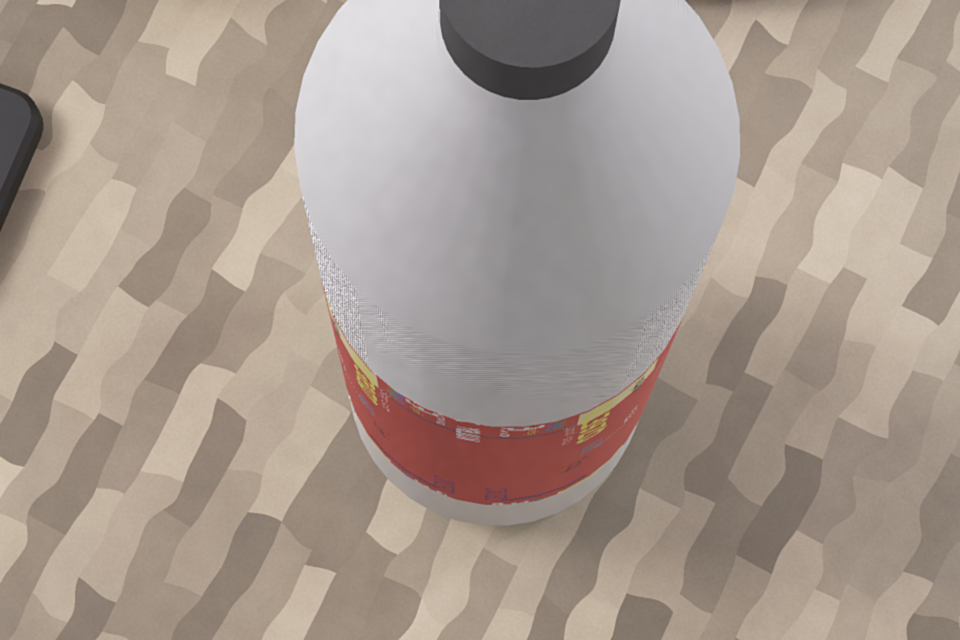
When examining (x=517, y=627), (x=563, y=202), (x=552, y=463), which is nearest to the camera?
(x=563, y=202)

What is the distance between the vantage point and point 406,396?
49.9 cm

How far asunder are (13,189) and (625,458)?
20.1cm

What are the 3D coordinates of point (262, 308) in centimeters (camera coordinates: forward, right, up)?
(66.5, -6.6, 0.3)

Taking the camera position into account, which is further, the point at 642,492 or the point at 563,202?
the point at 642,492

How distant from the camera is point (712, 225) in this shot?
427 mm

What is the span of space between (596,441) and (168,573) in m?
0.158

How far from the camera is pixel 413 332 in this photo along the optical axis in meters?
0.430

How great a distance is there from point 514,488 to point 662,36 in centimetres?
20.4

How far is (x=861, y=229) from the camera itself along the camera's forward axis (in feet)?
2.206

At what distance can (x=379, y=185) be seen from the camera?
1.336 ft

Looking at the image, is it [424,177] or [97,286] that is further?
[97,286]

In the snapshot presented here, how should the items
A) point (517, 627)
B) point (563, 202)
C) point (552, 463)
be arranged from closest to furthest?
1. point (563, 202)
2. point (552, 463)
3. point (517, 627)

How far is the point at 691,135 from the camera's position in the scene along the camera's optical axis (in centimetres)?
41.2

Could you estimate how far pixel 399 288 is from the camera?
419 millimetres

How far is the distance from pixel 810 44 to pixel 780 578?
16.7 cm

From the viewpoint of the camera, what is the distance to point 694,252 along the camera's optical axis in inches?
16.75

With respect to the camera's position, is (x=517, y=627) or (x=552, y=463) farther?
(x=517, y=627)

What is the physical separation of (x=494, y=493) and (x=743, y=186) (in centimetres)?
14.3

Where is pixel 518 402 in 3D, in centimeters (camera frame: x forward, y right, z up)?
(47.2, 0.8, -1.8)

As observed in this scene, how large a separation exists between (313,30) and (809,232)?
0.543 feet

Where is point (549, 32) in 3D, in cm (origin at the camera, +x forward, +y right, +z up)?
(35.6, 1.1, 4.6)

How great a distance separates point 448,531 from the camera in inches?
25.56
